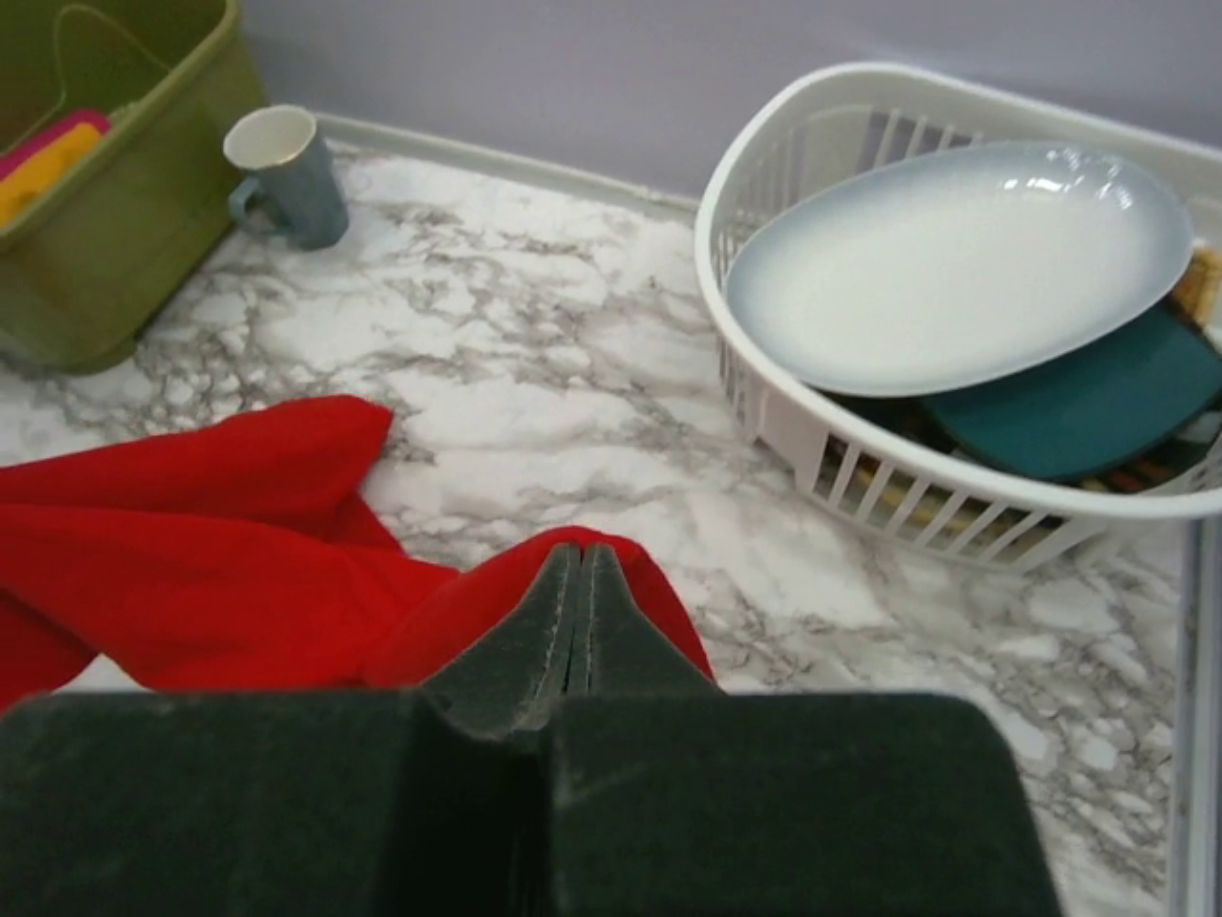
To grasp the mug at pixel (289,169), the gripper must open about 98 millimetres.
